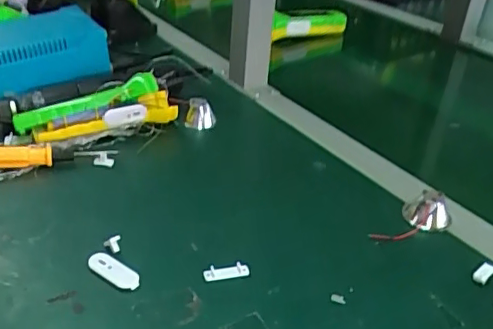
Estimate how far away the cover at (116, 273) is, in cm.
44.4
